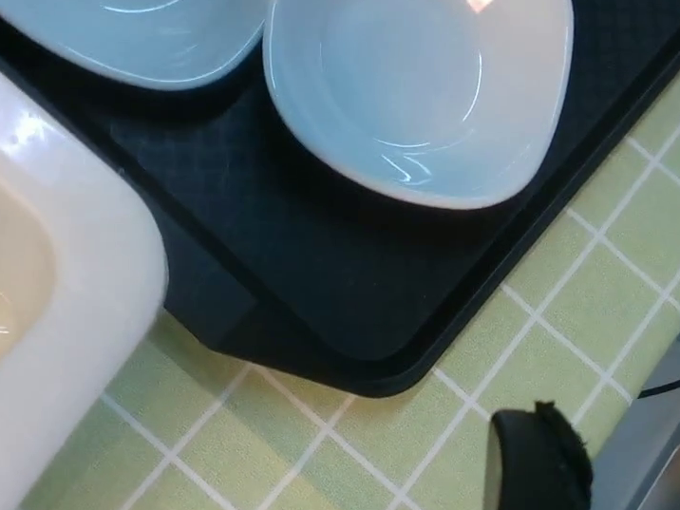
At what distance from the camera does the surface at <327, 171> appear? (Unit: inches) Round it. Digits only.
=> 14
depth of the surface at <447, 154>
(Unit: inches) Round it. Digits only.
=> 14
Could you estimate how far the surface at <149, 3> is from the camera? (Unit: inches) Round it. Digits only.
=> 13
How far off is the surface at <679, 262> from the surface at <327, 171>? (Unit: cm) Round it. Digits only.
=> 16
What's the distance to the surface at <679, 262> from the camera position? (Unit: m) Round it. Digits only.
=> 0.38
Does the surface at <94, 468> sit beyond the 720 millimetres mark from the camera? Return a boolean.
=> False
